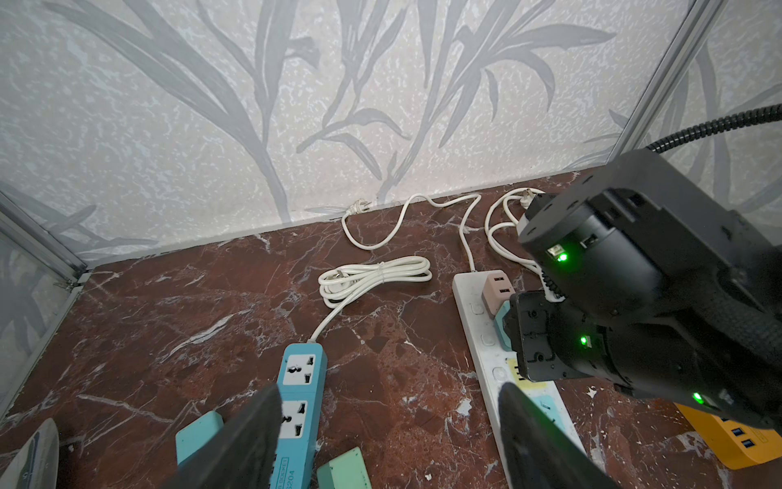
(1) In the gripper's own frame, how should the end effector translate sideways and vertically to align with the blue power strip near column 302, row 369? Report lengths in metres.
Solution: left: 0.103 meters, down: 0.190 meters
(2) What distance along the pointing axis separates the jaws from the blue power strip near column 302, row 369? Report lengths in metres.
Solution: about 0.174 meters
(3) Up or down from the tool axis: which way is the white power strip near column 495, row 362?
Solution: down
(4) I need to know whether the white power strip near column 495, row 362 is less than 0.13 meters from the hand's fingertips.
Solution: nope
